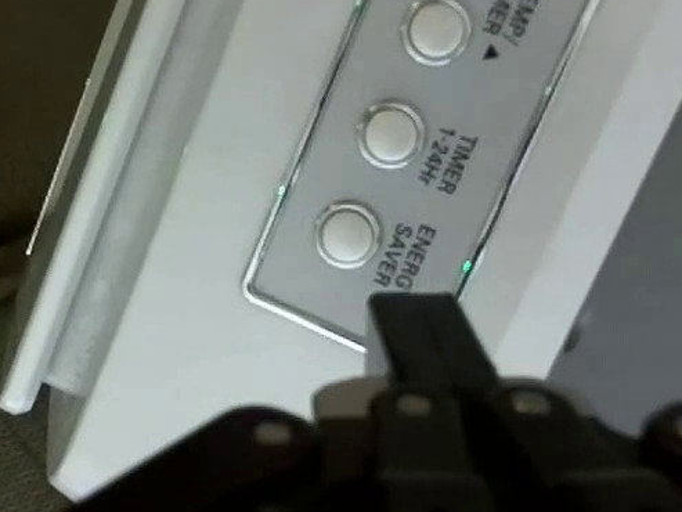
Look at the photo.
Query: Of the spot at pixel 49,87 and the spot at pixel 675,230, which has the smaller depth?
Result: the spot at pixel 675,230
Query: Tell me the distance between the camera and the spot at pixel 13,494. In mm, please.
Result: about 404 mm
Query: What distance separates the spot at pixel 502,260 from the camera? In mm, please.
Result: about 238 mm
Query: How far does the camera sit from the spot at pixel 426,126? In mm, please.
Result: about 235 mm
Query: Estimate the real-world distance between the spot at pixel 246,3 and the spot at pixel 675,230. In mm, please.
Result: about 121 mm
Query: Give the depth of the spot at pixel 246,3 relative to the camera. In mm, please.
Result: about 237 mm
Query: Tell me how far it is between the spot at pixel 426,126 and the spot at pixel 13,494. In mm, please.
Result: about 260 mm
